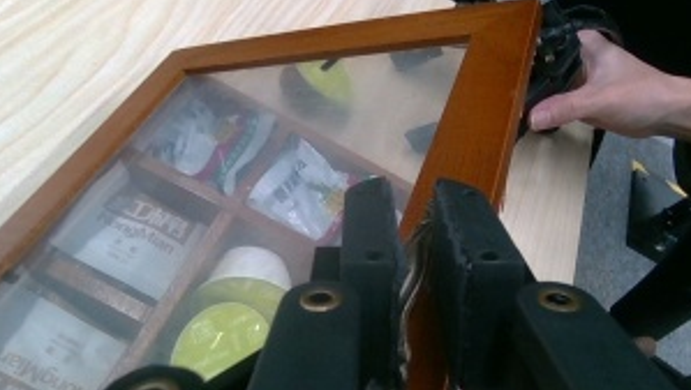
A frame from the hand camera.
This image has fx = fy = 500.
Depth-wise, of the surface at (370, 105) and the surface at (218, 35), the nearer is the surface at (370, 105).
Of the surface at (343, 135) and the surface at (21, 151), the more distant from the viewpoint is the surface at (21, 151).
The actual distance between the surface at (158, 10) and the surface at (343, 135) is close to 9.4 in.
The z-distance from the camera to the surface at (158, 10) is 14.6 in.
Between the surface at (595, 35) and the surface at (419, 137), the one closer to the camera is the surface at (419, 137).
